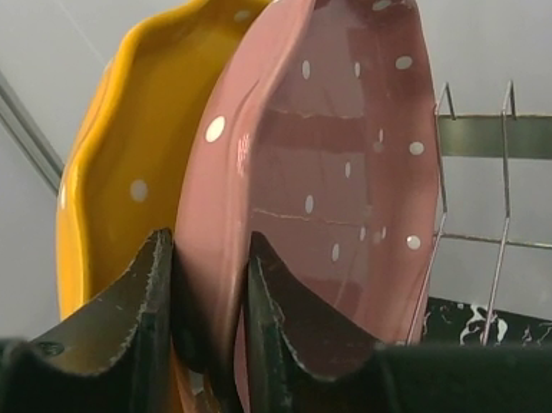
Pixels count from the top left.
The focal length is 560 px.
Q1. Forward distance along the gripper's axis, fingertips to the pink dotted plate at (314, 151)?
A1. about 2 inches

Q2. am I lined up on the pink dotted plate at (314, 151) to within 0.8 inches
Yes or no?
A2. no

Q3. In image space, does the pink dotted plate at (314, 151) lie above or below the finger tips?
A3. above

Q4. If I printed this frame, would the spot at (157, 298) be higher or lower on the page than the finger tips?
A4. lower

